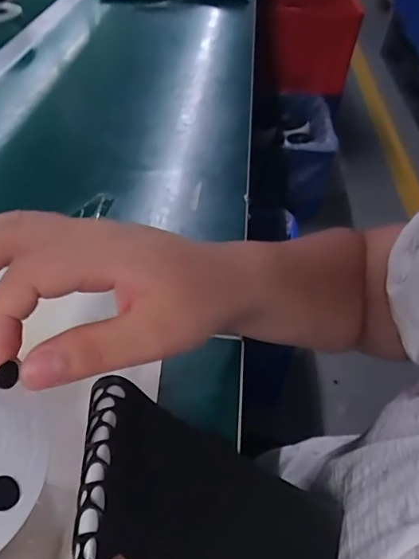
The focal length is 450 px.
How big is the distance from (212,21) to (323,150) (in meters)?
0.700

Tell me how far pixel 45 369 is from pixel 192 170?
1.097 ft

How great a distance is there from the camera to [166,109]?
563mm

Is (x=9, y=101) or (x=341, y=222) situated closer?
(x=9, y=101)

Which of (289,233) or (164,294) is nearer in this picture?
(164,294)

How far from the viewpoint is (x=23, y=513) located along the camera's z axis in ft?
0.462

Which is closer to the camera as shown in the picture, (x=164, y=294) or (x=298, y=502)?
(x=164, y=294)

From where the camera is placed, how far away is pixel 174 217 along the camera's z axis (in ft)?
1.332

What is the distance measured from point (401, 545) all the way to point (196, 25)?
80.5 centimetres

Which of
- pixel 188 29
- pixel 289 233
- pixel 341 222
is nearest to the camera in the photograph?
pixel 188 29

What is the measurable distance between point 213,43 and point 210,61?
0.228 feet

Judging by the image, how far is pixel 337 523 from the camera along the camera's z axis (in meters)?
0.258

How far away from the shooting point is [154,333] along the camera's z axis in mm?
176

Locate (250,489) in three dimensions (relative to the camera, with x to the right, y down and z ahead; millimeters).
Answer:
(24, 123, 264)

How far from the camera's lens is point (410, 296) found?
0.264 meters

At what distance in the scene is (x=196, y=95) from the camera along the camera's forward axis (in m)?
0.608

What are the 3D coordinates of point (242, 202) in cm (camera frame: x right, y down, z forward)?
(3.2, -7.4, 43.2)

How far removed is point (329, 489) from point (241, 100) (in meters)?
0.454

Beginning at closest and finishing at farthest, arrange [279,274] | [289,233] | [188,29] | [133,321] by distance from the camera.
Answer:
1. [133,321]
2. [279,274]
3. [188,29]
4. [289,233]

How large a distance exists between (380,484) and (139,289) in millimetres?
167

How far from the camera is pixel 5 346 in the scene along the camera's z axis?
0.162 meters

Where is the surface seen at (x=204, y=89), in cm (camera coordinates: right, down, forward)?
(-0.8, -26.6, 62.4)

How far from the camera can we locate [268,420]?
0.550m
